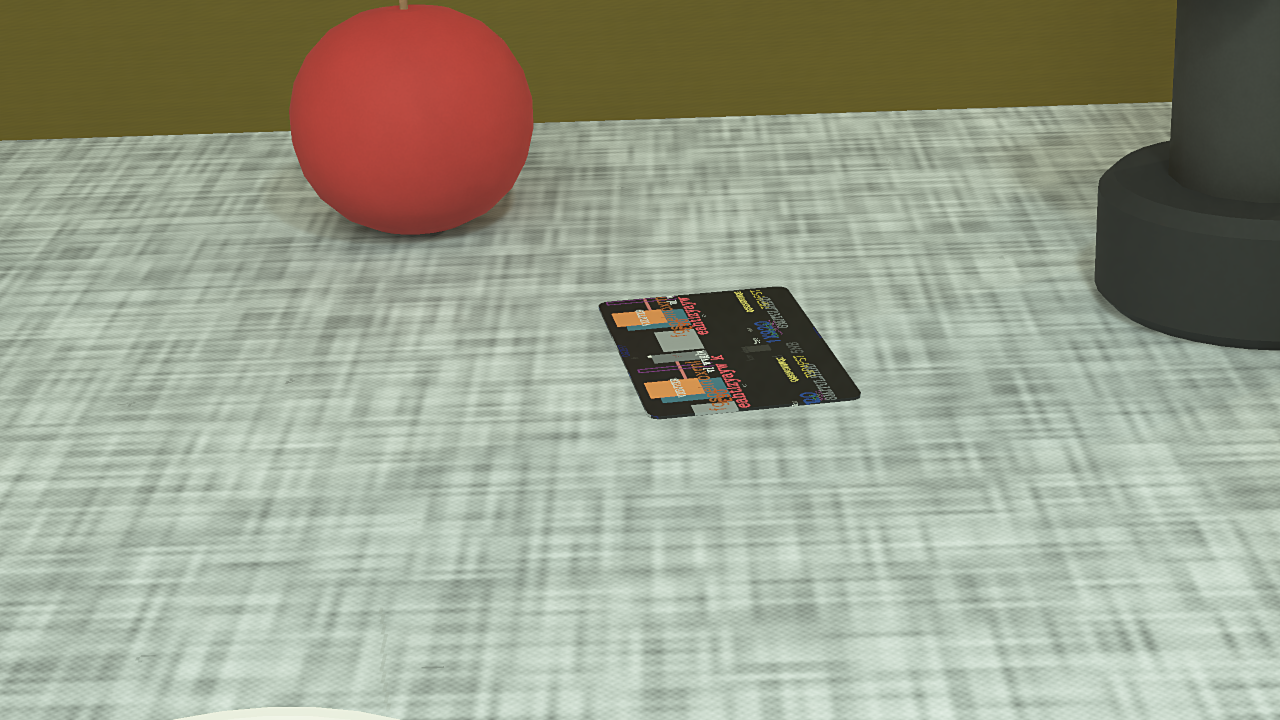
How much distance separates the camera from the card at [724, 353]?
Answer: approx. 59 centimeters
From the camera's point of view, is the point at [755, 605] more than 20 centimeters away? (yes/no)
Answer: yes
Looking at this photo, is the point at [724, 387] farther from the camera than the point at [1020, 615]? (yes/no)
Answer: yes
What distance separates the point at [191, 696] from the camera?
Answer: approx. 43 centimeters
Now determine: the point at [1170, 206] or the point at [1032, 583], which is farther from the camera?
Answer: the point at [1170, 206]
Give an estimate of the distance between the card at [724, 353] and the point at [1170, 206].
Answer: approx. 12 centimeters
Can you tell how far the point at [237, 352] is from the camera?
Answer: approx. 61 centimeters
